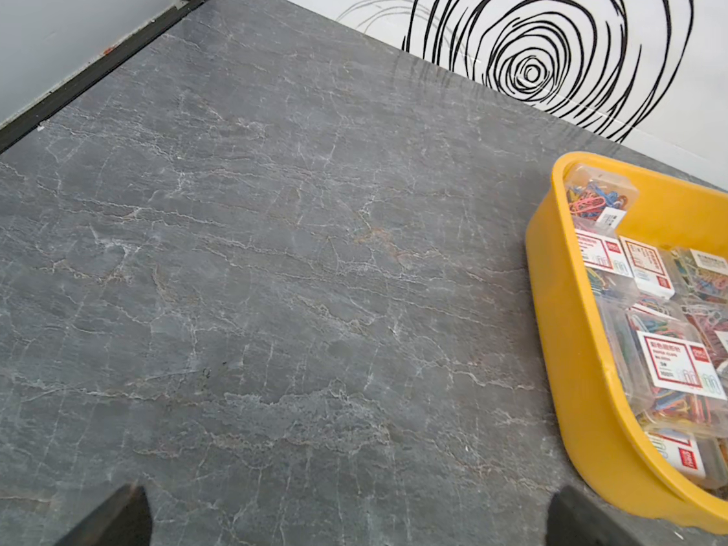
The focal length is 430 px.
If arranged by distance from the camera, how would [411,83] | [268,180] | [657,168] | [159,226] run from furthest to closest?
[657,168] → [411,83] → [268,180] → [159,226]

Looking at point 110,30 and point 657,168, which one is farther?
point 657,168

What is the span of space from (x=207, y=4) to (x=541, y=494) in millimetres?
524

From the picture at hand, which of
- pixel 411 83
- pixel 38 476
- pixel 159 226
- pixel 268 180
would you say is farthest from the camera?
pixel 411 83

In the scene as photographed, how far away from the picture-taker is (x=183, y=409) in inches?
9.18

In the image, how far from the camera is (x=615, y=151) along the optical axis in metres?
0.522

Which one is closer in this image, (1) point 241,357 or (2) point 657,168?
(1) point 241,357

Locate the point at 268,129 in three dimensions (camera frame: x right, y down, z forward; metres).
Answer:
(-0.085, -0.119, 0.376)

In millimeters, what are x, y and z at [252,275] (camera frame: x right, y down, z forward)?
(-76, 1, 291)

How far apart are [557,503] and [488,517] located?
178 mm

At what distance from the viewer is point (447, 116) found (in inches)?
18.23

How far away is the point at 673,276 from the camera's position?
36.9 centimetres

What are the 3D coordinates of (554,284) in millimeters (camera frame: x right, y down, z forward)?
(128, 7, 298)

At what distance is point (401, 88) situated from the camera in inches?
18.49

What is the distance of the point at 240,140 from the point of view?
0.358 metres

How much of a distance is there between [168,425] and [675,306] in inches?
14.51

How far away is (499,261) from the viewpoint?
36.2 cm

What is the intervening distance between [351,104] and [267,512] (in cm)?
34.4

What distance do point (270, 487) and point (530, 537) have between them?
14.5cm

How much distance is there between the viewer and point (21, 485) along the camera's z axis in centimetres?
19.7

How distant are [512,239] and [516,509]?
8.01 inches

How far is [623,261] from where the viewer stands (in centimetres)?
31.5

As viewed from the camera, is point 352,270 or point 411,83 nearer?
point 352,270
